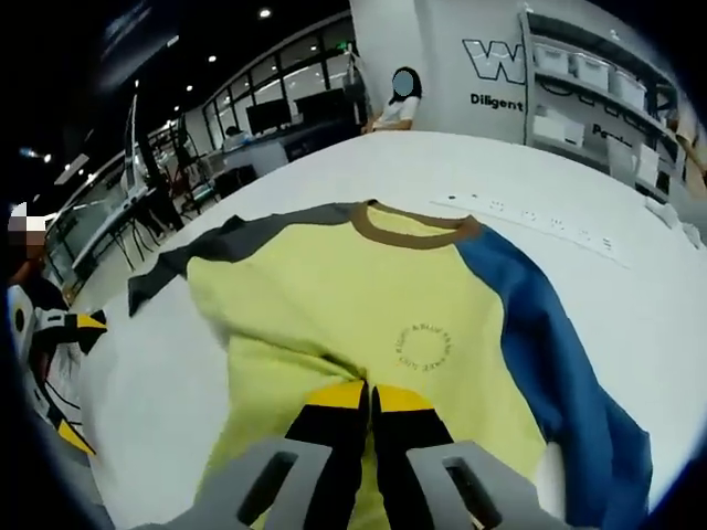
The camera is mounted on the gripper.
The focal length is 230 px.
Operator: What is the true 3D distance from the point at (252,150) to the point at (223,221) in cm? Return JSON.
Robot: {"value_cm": 200.9}
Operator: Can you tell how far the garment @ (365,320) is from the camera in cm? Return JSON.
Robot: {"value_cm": 15.5}
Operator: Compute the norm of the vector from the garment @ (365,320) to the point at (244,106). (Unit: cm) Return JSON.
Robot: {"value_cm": 550.9}
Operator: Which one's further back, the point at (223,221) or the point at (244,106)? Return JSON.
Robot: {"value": "point at (244,106)"}
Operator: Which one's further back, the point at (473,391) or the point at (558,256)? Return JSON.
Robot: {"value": "point at (558,256)"}
